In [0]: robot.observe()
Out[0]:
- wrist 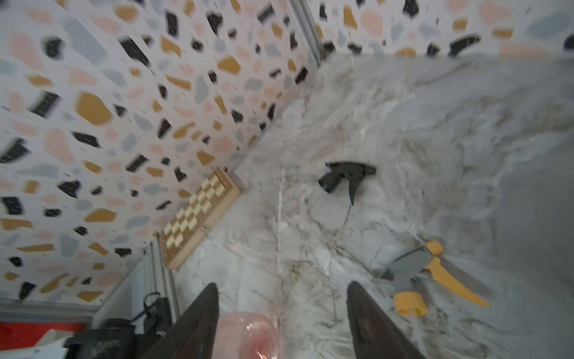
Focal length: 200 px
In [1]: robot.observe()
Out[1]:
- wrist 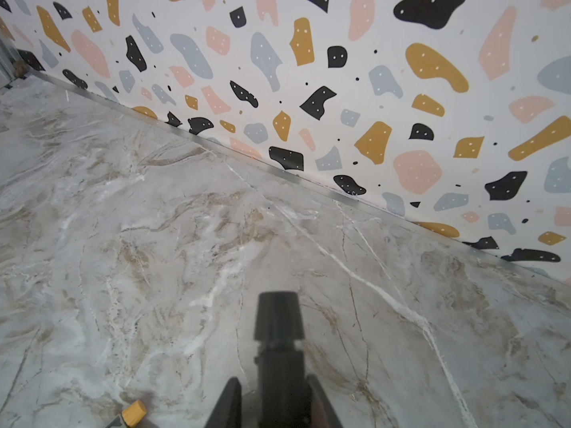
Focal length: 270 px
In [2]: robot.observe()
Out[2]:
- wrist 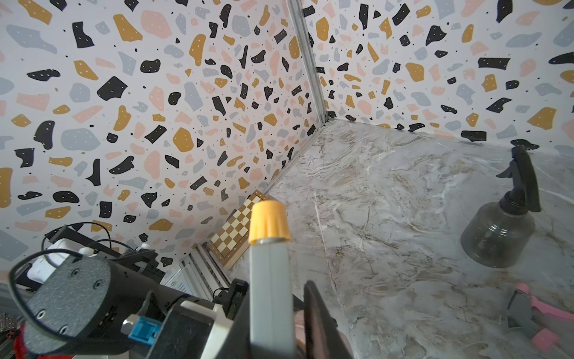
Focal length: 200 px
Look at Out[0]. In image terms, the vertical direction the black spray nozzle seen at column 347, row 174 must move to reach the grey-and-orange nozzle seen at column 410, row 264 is down.
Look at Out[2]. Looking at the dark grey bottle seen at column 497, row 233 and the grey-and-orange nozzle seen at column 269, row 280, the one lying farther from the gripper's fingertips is the dark grey bottle.
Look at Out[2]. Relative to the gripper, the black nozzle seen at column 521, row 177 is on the right.
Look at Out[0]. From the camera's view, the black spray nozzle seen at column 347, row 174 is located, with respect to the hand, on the right.
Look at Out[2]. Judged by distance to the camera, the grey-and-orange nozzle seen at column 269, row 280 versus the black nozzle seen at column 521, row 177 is closer.
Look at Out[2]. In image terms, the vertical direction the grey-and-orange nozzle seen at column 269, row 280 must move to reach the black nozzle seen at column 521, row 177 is up.
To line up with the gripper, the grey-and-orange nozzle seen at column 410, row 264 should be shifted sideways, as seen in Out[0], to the left.
